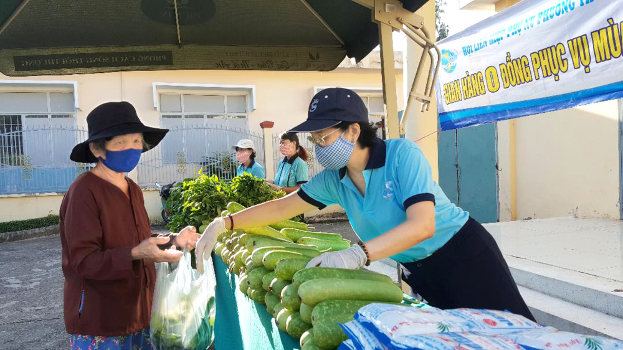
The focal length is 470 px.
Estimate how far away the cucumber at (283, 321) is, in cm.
191.3
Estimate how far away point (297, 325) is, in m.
1.810
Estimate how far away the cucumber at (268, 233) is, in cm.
313.2
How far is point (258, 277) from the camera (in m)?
2.393
